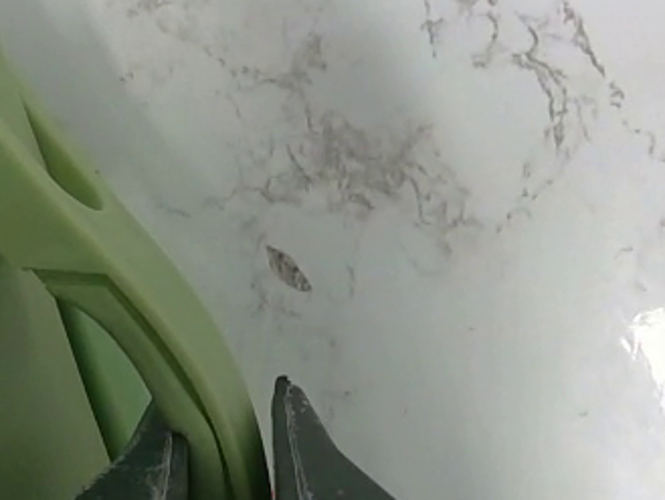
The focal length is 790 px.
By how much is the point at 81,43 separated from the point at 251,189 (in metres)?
0.060

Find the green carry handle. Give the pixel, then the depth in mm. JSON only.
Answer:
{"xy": [43, 241], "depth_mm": 105}

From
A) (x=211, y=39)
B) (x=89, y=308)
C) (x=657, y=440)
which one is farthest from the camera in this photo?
(x=211, y=39)

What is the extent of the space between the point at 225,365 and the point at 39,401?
0.035 metres

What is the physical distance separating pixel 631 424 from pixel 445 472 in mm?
40

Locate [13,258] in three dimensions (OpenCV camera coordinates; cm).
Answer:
(-4.4, 0.1, 10.6)

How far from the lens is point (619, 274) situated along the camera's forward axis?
0.171 metres

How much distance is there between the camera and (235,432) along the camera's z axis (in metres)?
0.112

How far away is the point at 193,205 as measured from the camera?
19.4cm

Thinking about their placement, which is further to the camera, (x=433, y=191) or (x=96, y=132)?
(x=96, y=132)

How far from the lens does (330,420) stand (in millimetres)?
186

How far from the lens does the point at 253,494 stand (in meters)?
0.111

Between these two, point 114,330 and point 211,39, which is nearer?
point 114,330

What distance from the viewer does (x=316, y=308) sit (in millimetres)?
187

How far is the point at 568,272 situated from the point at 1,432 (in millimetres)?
118

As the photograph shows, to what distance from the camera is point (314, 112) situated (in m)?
0.186

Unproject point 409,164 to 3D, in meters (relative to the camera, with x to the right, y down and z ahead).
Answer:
(0.017, -0.019, 0.181)

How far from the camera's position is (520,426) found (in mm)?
175
